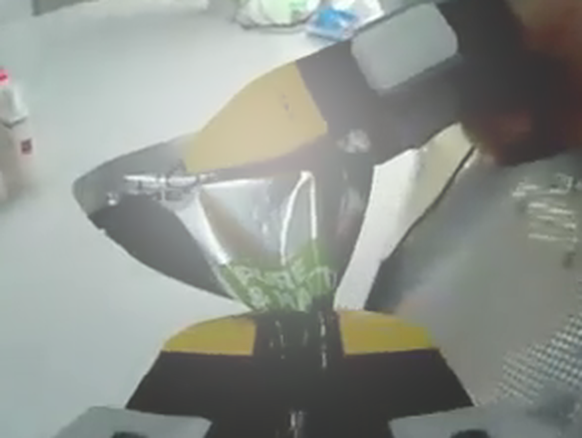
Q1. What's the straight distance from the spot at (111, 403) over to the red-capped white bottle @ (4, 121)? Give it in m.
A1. Around 0.293 m, point to point.

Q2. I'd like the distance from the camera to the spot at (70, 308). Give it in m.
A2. 0.301 m.

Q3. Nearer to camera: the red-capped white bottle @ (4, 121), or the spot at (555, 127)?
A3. The spot at (555, 127) is the nearer one.

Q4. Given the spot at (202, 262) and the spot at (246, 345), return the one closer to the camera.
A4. It's the spot at (246, 345).

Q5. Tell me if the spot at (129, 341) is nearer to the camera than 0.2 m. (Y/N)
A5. N

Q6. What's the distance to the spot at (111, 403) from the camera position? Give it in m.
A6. The depth is 0.247 m.

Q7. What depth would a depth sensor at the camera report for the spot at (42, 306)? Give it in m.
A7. About 0.297 m.

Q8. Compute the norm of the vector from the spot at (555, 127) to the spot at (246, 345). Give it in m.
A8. Close to 0.144 m.

